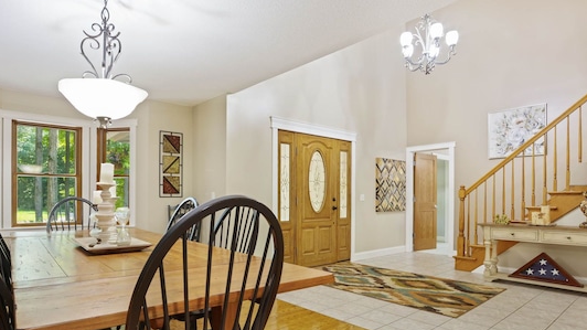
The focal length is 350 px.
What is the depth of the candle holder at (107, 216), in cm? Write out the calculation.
Endpoints: (107, 182), (104, 243)
Actual size: about 35.3 cm
Apparent size = sqrt((107 - 104)^2 + (243 - 182)^2) = 61 px
Distance from the camera = focal length * actual size / apparent size = 350 * 35.3 / 61 = 202.5 cm
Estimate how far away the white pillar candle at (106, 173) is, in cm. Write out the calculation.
Endpoints: (106, 162), (106, 183)
Actual size: about 11.6 cm
Apparent size = 183 - 162 = 21 px
Distance from the camera = focal length * actual size / apparent size = 350 * 11.6 / 21 = 193.3 cm
